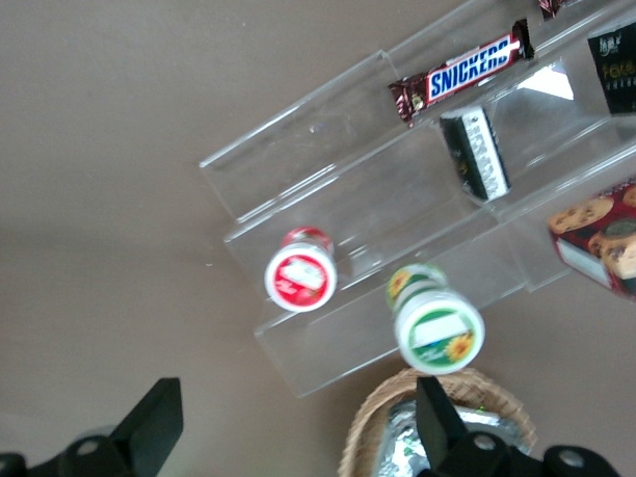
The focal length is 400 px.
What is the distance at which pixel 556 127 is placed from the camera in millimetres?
436

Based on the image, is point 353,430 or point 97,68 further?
point 353,430

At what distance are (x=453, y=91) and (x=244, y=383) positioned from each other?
0.440 metres

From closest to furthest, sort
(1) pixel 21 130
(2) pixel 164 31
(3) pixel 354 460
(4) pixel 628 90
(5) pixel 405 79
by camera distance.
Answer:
(4) pixel 628 90 → (5) pixel 405 79 → (2) pixel 164 31 → (1) pixel 21 130 → (3) pixel 354 460

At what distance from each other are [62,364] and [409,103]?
1.818ft

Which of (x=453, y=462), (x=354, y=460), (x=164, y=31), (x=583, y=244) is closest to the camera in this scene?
(x=453, y=462)

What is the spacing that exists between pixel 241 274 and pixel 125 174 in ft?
0.594

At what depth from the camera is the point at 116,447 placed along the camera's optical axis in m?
0.103

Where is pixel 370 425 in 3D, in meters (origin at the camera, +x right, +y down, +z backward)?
(0.069, 0.245, -0.518)

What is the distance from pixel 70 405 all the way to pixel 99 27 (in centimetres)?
49.1

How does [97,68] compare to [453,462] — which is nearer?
[453,462]

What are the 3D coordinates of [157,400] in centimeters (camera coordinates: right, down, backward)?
(-4.8, 4.9, -12.0)

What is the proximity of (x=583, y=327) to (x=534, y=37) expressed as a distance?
357 millimetres

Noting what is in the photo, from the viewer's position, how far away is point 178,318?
20.43 inches

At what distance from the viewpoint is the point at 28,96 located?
455 millimetres

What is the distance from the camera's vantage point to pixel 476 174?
325mm

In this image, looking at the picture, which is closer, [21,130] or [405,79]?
[405,79]

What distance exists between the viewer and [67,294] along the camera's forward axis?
1.693 feet

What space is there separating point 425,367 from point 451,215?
25.0cm

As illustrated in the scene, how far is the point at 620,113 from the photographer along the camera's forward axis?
342 millimetres

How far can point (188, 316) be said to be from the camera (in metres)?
0.518

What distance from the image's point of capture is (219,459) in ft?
1.883

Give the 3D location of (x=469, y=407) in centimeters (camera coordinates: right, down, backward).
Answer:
(19.3, 21.7, -50.2)
